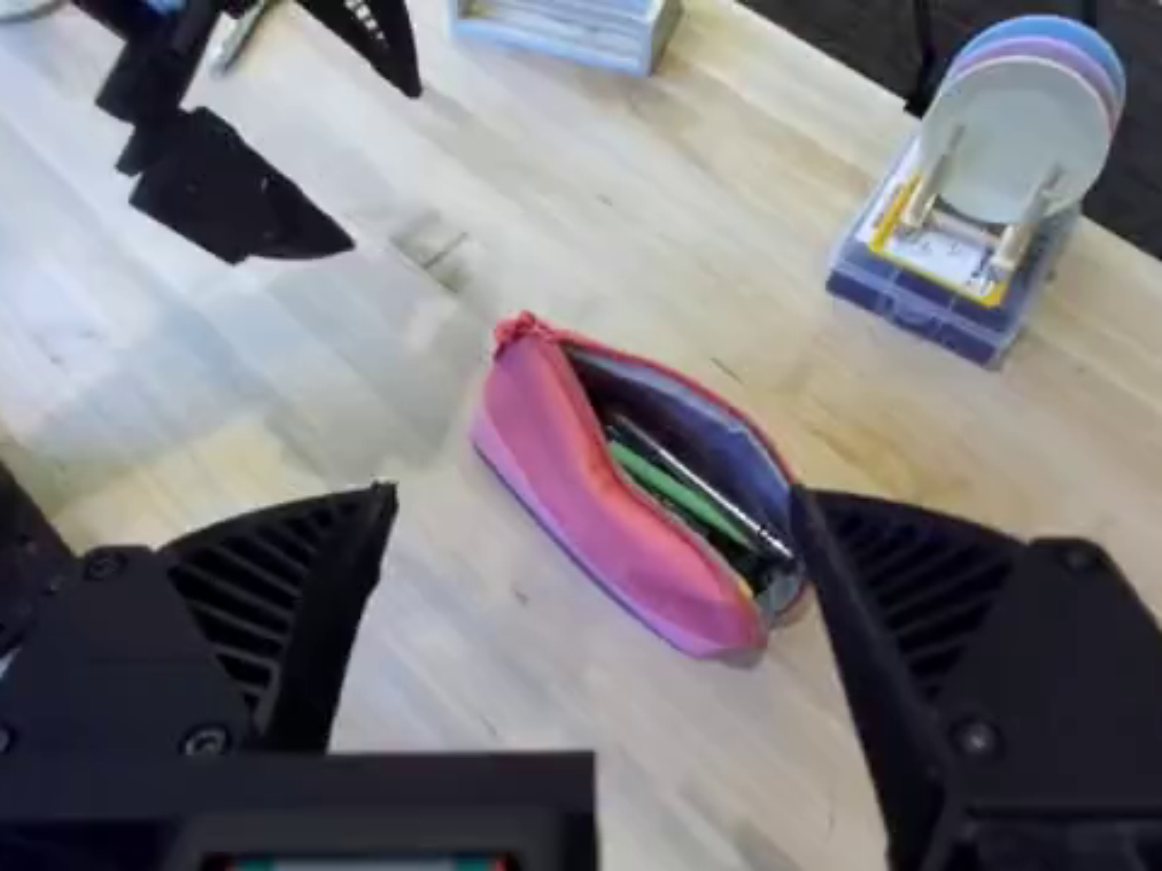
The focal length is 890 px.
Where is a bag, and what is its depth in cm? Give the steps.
Location: (560, 376)
Opposite edges: (497, 350), (792, 604)
Size in pixels = sqrt((792 - 497)**2 + (604 - 350)**2) = 389 px
Actual size ~ 22.2 cm
Distance = focal length * actual size / size in pixels = 890 * 22.2 / 389 = 50.8 cm
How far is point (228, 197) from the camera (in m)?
0.38
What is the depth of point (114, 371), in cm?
59.1
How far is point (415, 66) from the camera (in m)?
0.47
